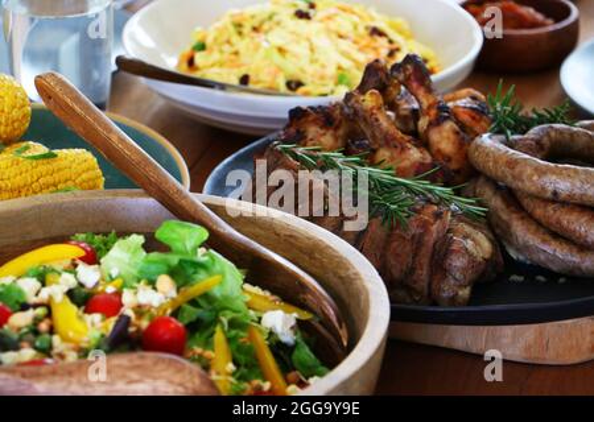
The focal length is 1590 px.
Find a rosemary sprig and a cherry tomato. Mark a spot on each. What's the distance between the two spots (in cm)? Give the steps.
Rosemary sprig: pixel (384, 183), depth ≈ 127.0 cm
Cherry tomato: pixel (165, 336), depth ≈ 101.8 cm
Offset in the image plane ≈ 18.5 cm
Depth offset = 127.0 - 101.8 = 25.2 cm
Total distance = √(offset in the image plane² + depth offset²) = √(18.5² + 25.2²) = 31.3 cm
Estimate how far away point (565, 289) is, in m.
1.246
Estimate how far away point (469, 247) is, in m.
1.231
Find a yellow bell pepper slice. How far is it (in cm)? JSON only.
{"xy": [66, 317], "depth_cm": 103.1}
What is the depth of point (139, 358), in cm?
97.9
